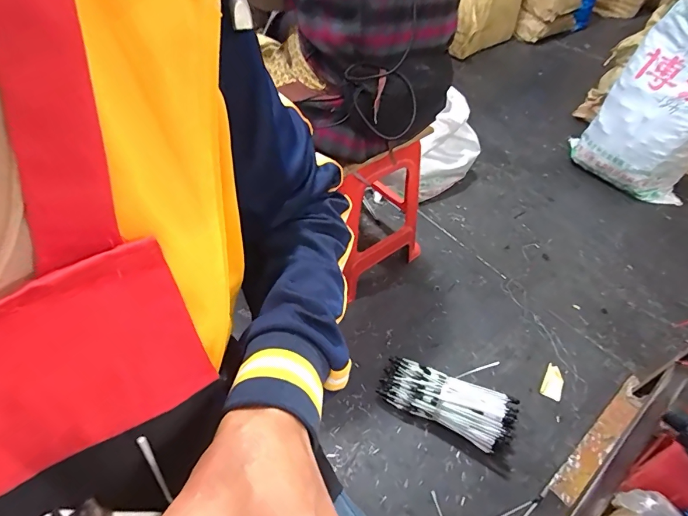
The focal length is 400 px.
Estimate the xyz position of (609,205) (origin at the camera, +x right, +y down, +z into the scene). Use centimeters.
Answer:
(103.0, -20.4, 153.9)

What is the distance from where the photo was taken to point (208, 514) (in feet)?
0.53

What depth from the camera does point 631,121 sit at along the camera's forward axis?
1462 mm

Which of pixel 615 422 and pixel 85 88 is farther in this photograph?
pixel 615 422

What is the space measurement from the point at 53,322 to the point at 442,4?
77.3 centimetres

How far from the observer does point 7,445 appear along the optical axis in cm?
15.4

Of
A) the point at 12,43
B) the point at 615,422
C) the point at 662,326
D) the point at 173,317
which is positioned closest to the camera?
the point at 12,43

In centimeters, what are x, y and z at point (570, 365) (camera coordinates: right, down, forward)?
(61.6, 29.0, 108.0)

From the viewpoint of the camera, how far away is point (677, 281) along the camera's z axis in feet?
4.17

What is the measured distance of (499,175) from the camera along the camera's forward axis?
5.249 ft

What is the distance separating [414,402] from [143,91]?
93.8 cm

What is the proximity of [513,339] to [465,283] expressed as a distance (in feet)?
0.73

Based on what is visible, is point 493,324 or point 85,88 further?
point 493,324

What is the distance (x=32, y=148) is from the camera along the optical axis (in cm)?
13.5

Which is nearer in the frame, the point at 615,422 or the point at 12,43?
the point at 12,43

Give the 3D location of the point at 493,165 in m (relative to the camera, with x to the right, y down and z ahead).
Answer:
(0.614, -0.377, 1.632)

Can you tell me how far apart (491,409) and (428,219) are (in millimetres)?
719

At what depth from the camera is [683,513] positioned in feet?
2.21

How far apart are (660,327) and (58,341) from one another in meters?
1.47

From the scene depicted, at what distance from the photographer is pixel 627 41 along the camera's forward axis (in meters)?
1.61

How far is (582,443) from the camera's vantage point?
0.96m

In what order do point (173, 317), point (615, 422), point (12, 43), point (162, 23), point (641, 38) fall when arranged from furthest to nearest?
point (641, 38) > point (615, 422) > point (173, 317) > point (162, 23) > point (12, 43)

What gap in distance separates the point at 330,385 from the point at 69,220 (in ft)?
0.60
